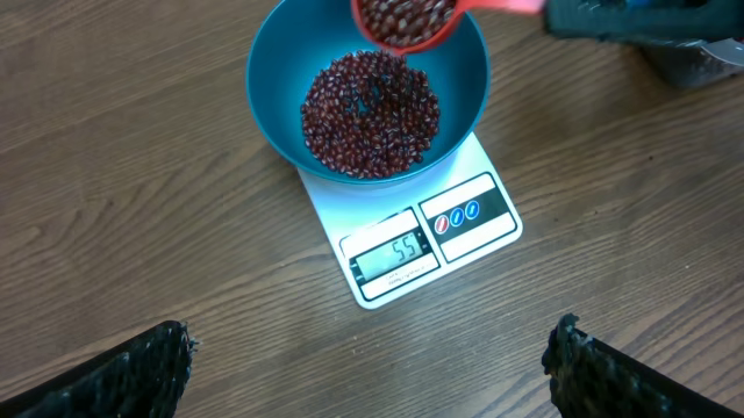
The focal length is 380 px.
What's the along-axis gap between the gripper tips and the white scale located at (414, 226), in centimeters? Return JSON.

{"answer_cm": 20.6}

What's the along-axis gap between the gripper tips and the blue bowl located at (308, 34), in centimeters? Return JSON.

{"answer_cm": 26.6}

For alignment with the blue bowl, how should the TCP move across and up or down in its own frame, in centimeters? Return JSON. Use signs: + is left and down.

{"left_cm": 5.3, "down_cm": -6.6}

left or right for the white scale
Return JSON.

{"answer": "right"}

